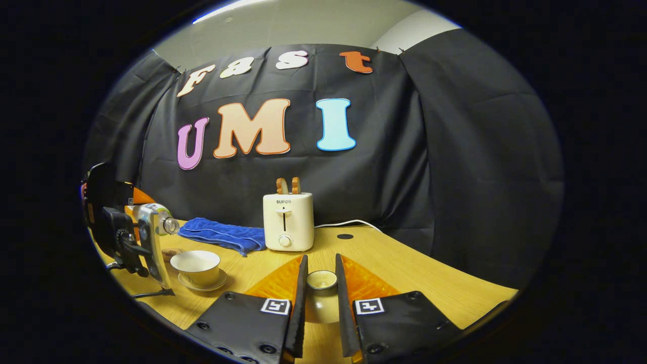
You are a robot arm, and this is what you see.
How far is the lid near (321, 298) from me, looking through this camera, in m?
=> About 0.096 m from the camera.
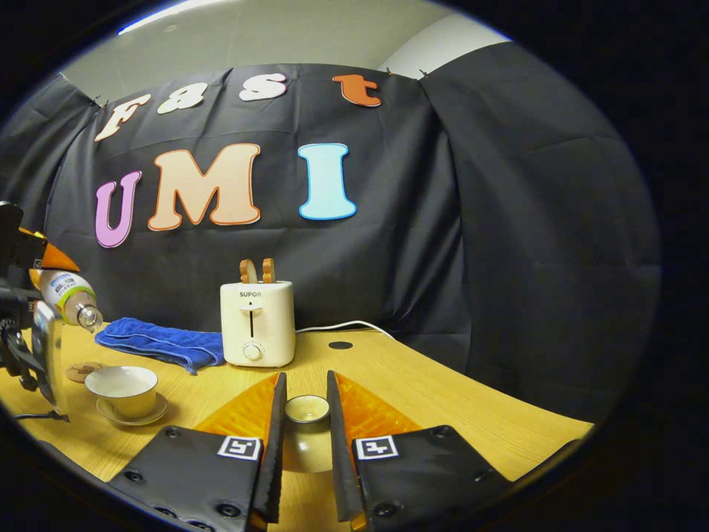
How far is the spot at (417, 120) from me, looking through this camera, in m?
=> About 0.747 m from the camera.
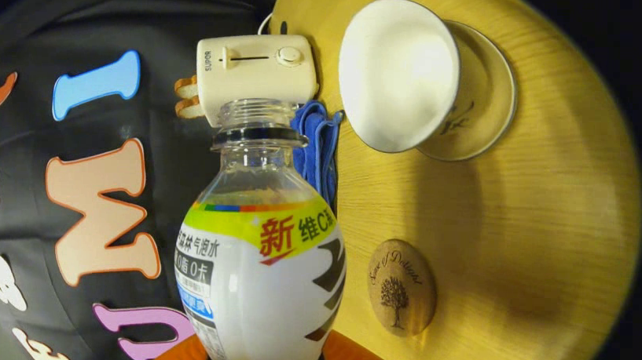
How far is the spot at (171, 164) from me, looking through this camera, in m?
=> About 0.514 m from the camera.
